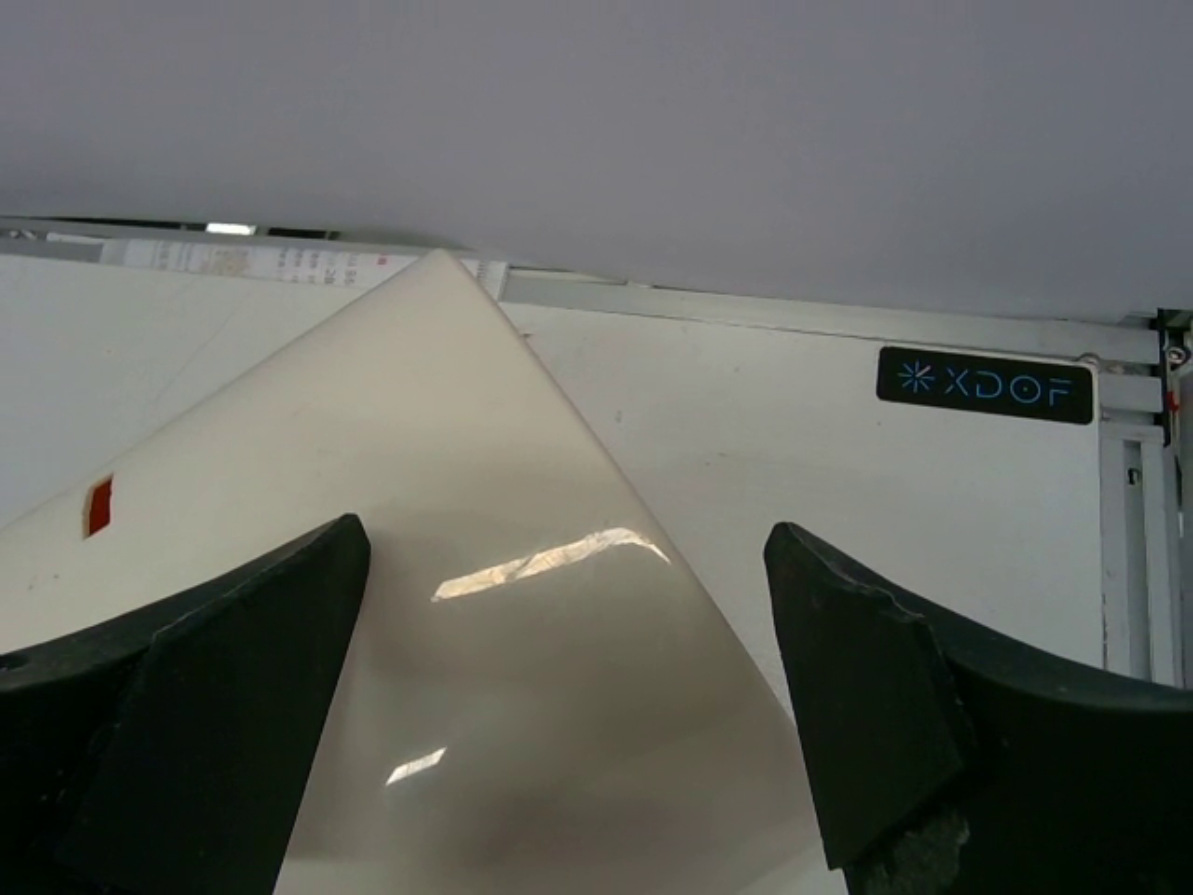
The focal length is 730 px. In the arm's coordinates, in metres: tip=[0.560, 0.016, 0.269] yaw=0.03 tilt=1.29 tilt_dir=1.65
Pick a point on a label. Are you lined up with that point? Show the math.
Label: pixel (975, 383)
Going straight down, the gripper lands at: (566, 539)
Gap right in the image ≈ 0.180 m
Gap up in the image ≈ 0.154 m
Image right, in the arm's axes = (cos(yaw), sin(yaw)) = (cos(0.03), sin(0.03)) = (1.000, 0.030)
Image up, in the arm's axes = (-sin(yaw), cos(yaw)) = (-0.030, 1.000)
Move = gap right × image right + gap up × image up = 0.180 × (1.000, 0.030) + 0.154 × (-0.030, 1.000) = (0.175, 0.159) m
Goal = tip + move = (0.560, 0.016) + (0.175, 0.159) = (0.735, 0.175) m
Distance to move = √(0.175² + 0.159²) = 0.236 m
Lined up (within 0.02 m)? 0.236 ≥ 0.02, so no
